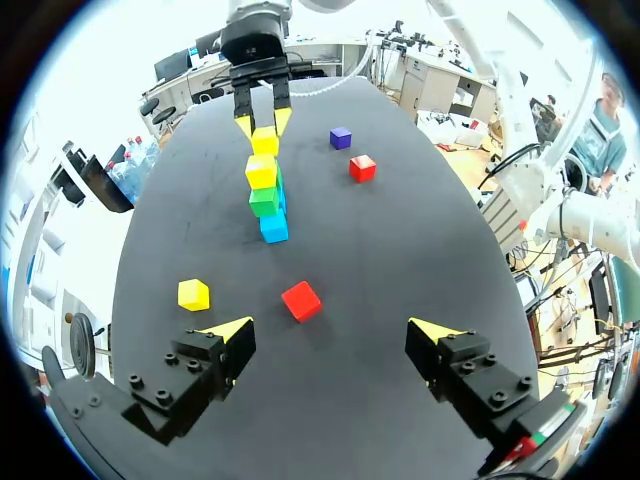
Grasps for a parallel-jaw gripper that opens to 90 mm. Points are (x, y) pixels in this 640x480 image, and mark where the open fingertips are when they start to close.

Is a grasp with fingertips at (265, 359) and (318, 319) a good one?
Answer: No

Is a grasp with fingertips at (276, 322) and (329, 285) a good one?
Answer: Yes

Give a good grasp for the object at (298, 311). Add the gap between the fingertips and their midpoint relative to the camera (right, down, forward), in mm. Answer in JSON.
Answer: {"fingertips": [[283, 317], [322, 291]], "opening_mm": 52, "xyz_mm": [-29, 66, 224]}

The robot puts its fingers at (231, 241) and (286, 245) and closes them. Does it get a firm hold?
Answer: No

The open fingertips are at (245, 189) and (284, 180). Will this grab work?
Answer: Yes

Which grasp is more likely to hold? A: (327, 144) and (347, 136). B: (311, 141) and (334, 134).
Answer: A

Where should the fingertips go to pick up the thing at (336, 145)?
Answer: [[326, 143], [354, 145]]

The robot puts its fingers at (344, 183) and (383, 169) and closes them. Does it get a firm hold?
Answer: Yes

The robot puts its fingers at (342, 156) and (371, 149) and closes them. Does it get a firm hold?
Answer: No

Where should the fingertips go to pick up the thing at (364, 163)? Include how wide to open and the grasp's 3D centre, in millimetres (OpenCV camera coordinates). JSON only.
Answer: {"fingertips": [[346, 181], [379, 167]], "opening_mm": 70, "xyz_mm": [54, -114, 324]}

